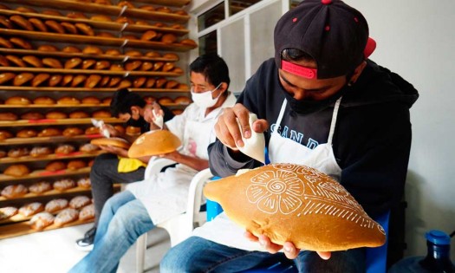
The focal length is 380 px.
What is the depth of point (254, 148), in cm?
87.3
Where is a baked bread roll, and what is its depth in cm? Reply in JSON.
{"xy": [295, 209], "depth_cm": 74.1}
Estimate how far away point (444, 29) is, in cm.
133.0
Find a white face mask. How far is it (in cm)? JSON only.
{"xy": [204, 98], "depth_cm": 171.6}
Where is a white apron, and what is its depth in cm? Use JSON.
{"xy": [276, 155], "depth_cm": 110.3}
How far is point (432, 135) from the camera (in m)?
1.395
